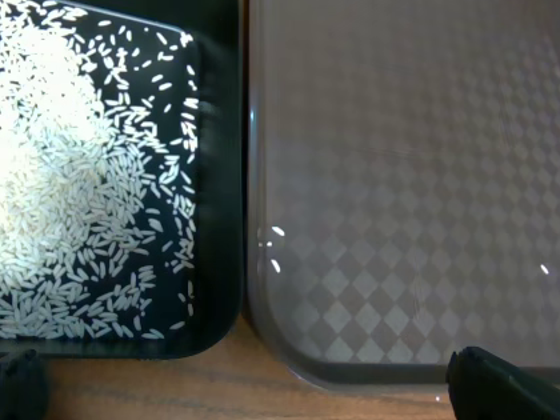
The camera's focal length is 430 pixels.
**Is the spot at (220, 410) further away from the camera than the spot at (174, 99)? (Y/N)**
N

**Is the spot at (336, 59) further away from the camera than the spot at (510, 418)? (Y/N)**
Y

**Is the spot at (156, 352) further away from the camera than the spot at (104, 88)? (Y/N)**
N

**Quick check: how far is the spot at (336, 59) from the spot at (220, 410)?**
217 mm

